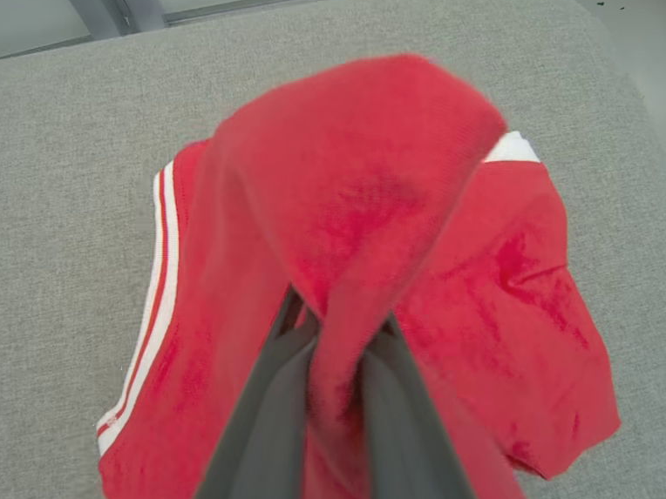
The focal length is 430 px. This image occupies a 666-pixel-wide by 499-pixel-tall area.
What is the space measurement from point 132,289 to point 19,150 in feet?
0.413

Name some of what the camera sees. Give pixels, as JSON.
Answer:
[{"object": "garment", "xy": [362, 195]}]

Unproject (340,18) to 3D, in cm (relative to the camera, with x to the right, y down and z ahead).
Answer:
(0.5, -16.8, 30.4)

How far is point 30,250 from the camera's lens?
0.247 m

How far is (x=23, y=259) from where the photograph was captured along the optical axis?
0.245 m

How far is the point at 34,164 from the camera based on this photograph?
0.263 meters

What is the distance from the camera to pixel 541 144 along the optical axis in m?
0.278

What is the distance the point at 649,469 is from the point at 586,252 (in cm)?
11.9

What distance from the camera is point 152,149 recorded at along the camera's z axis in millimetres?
271

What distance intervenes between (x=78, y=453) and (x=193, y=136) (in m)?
0.196

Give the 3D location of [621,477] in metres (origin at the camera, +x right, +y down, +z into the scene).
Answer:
(0.152, 0.120, 0.230)

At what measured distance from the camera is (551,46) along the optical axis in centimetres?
29.8

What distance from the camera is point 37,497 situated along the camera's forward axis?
21.8 centimetres

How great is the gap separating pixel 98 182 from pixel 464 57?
0.255m

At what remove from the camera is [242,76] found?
29.1cm
